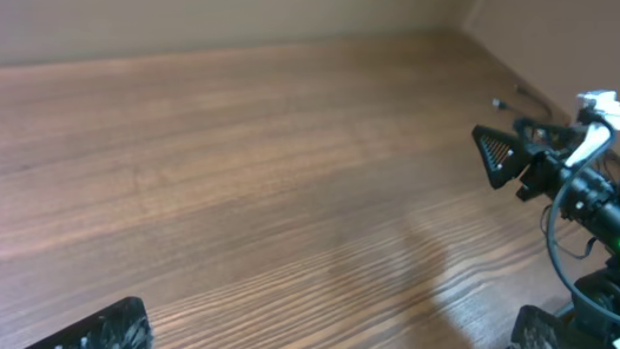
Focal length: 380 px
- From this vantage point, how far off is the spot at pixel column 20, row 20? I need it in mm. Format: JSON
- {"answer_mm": 641}
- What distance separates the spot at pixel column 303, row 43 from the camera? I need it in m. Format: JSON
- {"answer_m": 0.895}
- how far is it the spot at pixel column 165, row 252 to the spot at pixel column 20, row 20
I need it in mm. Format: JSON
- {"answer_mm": 466}
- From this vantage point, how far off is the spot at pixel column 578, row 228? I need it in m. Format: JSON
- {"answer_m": 0.647}
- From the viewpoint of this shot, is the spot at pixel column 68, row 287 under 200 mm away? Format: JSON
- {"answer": false}
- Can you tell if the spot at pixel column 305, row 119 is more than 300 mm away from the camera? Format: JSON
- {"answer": true}
